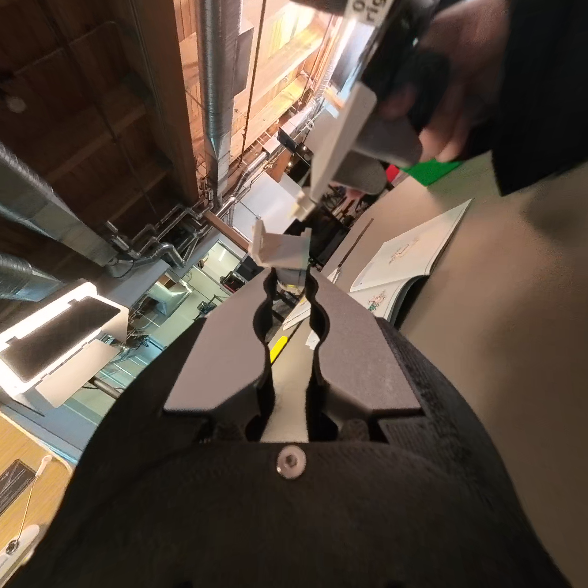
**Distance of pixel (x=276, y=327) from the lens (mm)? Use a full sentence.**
The image puts pixel (x=276, y=327) at a depth of 4110 millimeters.

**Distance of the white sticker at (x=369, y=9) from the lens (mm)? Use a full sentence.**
The image puts the white sticker at (x=369, y=9) at a depth of 182 millimeters.

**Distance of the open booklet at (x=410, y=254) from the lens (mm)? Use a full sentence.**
The image puts the open booklet at (x=410, y=254) at a depth of 338 millimeters.

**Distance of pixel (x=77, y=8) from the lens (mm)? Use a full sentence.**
The image puts pixel (x=77, y=8) at a depth of 2029 millimeters.

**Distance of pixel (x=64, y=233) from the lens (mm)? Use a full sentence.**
The image puts pixel (x=64, y=233) at a depth of 2684 millimeters.

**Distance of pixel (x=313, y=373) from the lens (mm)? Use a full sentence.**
The image puts pixel (x=313, y=373) at a depth of 338 millimeters.

